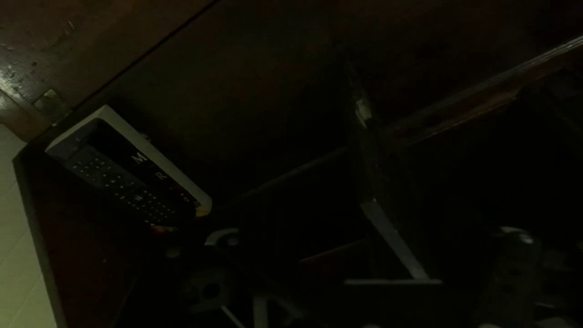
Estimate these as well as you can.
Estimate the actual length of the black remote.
7.2 in
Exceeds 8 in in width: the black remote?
no
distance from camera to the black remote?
16.3 in
